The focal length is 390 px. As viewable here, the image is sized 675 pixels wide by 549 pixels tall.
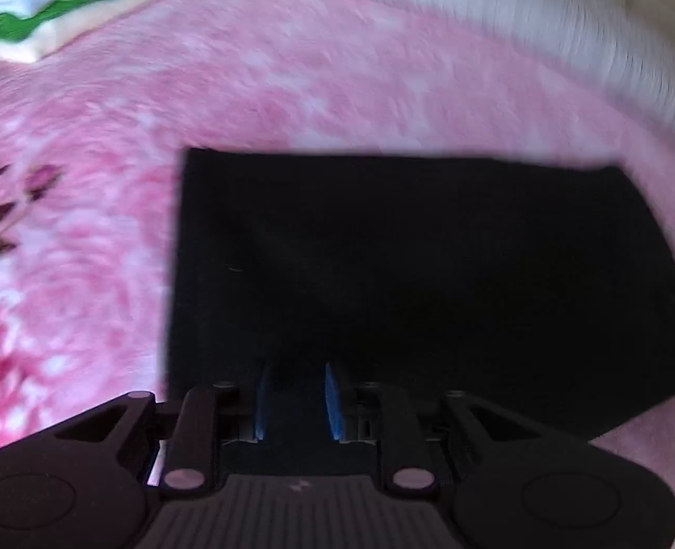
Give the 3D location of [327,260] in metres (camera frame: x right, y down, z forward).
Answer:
(-0.005, -0.008, 0.222)

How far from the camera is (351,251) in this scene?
0.228 m

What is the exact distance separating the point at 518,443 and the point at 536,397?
0.144 metres

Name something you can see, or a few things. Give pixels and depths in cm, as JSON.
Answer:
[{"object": "black garment", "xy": [412, 274], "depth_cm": 22.4}, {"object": "plush pink blanket", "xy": [297, 75], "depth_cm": 35.7}]

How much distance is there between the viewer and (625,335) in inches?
8.46

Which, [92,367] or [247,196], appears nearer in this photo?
[92,367]

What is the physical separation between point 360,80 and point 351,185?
0.164 metres

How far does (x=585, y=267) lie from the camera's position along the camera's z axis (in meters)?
0.241

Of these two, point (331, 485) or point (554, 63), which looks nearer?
point (331, 485)

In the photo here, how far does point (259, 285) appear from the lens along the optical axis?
213 millimetres

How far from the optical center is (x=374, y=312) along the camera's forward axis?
8.28 inches

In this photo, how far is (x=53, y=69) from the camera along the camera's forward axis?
36.5 centimetres

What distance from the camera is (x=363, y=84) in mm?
354

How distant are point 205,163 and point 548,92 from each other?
396 mm

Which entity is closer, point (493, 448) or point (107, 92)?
point (493, 448)

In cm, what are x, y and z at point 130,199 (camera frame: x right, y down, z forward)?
(-14.6, -5.4, 24.9)

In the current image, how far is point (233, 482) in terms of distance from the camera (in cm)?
5.9

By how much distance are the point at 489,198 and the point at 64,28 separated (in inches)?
24.35
